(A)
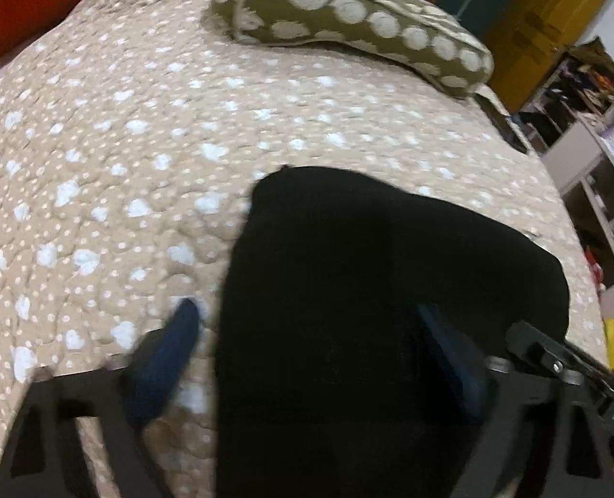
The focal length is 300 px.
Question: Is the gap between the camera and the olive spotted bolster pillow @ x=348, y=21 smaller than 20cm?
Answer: no

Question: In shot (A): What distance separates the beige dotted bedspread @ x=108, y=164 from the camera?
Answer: around 13.9cm

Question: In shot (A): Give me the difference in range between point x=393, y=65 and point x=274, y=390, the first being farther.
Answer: around 24.0cm

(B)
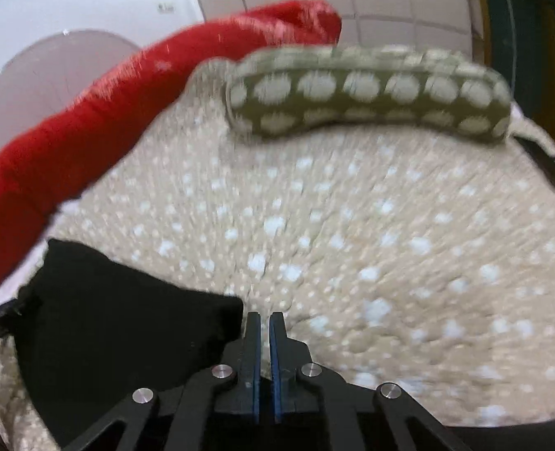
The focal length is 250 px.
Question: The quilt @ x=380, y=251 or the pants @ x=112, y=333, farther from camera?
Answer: the quilt

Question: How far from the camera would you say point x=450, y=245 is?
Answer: around 15.5cm

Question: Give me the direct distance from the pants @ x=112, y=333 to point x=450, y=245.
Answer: around 23.3cm

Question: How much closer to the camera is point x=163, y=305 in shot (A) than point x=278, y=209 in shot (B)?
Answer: 9.7cm

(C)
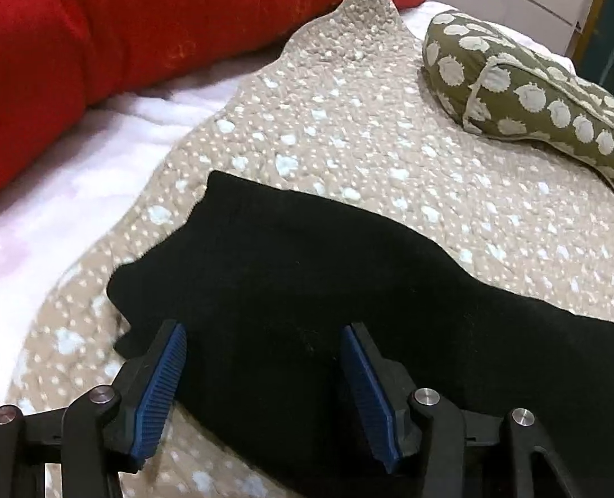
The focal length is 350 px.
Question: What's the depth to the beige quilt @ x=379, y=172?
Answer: around 26.3cm

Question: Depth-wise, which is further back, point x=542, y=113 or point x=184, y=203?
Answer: point x=542, y=113

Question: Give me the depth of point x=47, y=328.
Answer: around 13.0cm

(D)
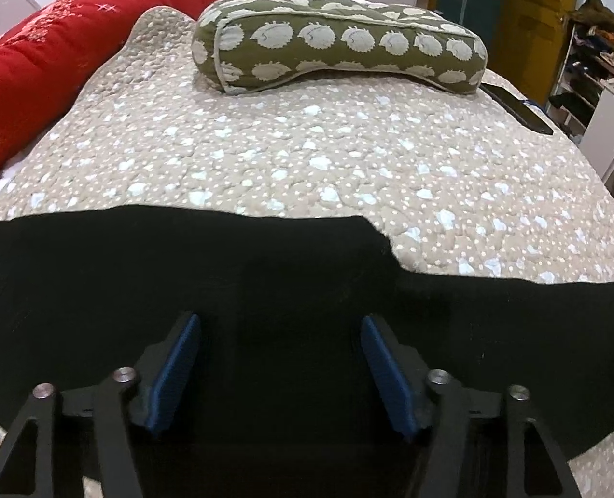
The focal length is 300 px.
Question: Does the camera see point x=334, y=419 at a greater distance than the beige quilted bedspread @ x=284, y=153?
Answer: no

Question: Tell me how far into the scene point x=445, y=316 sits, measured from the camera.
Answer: around 15.1cm

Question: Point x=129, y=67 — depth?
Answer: around 33.8cm

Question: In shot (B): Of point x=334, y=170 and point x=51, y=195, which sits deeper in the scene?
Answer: point x=51, y=195

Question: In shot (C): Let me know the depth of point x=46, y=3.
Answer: around 13.3cm

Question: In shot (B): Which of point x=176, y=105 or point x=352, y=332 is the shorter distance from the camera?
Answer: point x=352, y=332

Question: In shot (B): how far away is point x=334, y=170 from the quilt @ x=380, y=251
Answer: around 10.8cm

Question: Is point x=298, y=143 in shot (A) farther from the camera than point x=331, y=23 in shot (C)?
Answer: no

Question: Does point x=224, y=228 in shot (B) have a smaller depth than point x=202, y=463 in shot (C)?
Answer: no

